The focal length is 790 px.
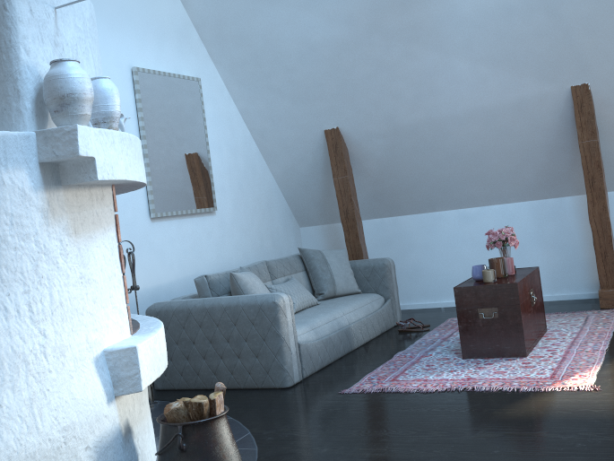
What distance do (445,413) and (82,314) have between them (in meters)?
1.97

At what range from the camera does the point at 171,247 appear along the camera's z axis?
6.38 meters

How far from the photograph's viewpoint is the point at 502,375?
15.9 ft

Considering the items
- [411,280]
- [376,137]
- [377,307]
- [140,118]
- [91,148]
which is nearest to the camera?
[91,148]

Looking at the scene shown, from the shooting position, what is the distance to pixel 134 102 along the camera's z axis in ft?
20.0

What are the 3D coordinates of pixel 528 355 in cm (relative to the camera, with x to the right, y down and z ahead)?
(145, 82, 534)

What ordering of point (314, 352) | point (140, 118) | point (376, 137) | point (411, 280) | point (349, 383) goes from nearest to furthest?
point (349, 383) < point (314, 352) < point (140, 118) < point (376, 137) < point (411, 280)

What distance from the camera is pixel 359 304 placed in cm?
665

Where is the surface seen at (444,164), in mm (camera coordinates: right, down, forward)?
(1283, -620, 7507)

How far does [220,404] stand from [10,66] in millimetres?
1689

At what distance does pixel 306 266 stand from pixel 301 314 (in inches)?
37.3

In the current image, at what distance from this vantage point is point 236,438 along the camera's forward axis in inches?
166

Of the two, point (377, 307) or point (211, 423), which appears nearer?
point (211, 423)

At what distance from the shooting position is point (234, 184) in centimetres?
740

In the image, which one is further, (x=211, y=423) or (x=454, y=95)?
(x=454, y=95)

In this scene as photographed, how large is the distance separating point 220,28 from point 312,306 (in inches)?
102

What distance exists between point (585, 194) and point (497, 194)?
2.54 feet

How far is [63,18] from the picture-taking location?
3.47 metres

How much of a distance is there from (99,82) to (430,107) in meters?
4.19

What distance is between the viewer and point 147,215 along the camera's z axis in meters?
6.12

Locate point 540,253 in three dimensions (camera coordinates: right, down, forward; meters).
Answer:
(2.19, 0.21, 7.58)

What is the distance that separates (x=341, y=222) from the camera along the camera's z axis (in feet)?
27.6

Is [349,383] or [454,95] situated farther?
[454,95]
